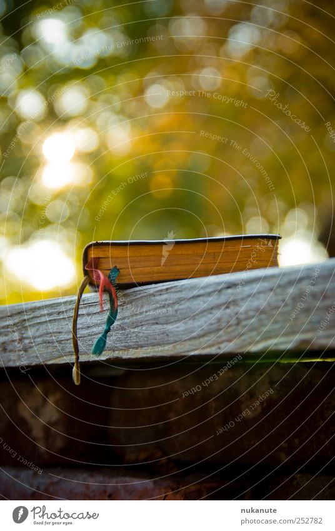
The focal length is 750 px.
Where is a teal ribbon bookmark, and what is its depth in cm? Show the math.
Pixel: (110, 317)
Edges: (99, 355), (117, 268)
Size in the image = √((117 - 99)² + (355 - 268)²) = 89 px
Physical size ≈ 5.3 cm
Depth = focal length · physical size / size in the image = 750 · 5.3 / 89 = 44.7 cm
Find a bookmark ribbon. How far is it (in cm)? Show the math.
Pixel: (110, 314)
Edges: (78, 384), (95, 258)
Size in the image = √((95 - 78)² + (384 - 258)²) = 127 px
Physical size ≈ 7.6 cm
Depth = focal length · physical size / size in the image = 750 · 7.6 / 127 = 44.9 cm
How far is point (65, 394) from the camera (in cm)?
50.6
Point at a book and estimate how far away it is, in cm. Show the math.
Pixel: (180, 258)
Edges: (83, 264), (276, 251)
Size in the image = √((276 - 83)² + (264 - 251)²) = 193 px
Physical size ≈ 11.5 cm
Depth = focal length · physical size / size in the image = 750 · 11.5 / 193 = 44.7 cm
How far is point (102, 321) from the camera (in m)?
0.45
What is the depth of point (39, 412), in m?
0.51
